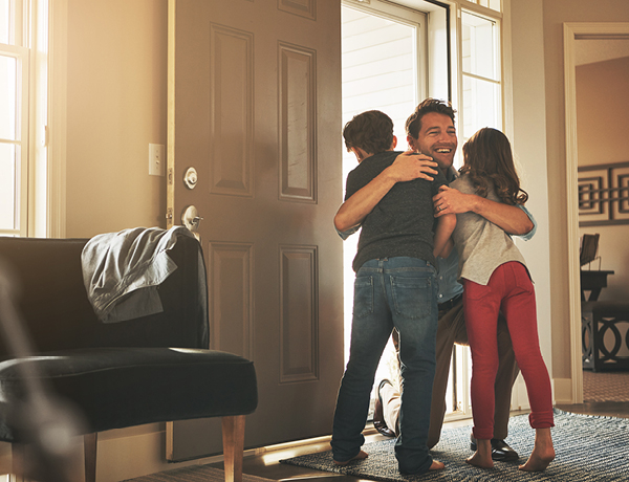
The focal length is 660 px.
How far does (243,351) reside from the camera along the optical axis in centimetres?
266

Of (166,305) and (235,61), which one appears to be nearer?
(166,305)

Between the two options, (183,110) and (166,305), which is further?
(183,110)

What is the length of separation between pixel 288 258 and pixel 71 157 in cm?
97

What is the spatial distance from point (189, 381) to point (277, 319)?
3.65ft

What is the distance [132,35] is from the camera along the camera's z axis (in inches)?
101

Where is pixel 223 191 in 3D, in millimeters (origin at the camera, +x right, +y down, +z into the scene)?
(-362, -199, 2641)

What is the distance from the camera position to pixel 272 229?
2.79 m

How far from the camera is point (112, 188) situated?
8.13ft

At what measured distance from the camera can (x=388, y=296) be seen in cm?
234

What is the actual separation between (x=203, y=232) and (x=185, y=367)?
946 millimetres

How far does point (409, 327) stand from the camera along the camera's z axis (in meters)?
2.30

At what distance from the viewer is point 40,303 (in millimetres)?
2049

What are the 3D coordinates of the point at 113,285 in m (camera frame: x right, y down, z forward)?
(-0.61, 0.14, 2.01)

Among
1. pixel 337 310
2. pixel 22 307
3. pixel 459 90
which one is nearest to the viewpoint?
pixel 22 307

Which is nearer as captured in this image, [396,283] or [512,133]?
[396,283]

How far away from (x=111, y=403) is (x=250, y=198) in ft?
4.28

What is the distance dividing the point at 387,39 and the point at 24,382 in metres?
3.04

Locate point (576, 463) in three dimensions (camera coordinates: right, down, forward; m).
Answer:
(1.00, 0.85, 2.52)

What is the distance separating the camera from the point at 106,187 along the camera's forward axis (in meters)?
2.47

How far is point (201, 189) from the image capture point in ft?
8.43

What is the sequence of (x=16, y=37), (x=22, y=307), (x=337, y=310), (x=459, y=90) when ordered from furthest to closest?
(x=459, y=90) → (x=337, y=310) → (x=16, y=37) → (x=22, y=307)

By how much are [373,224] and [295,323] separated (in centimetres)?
68
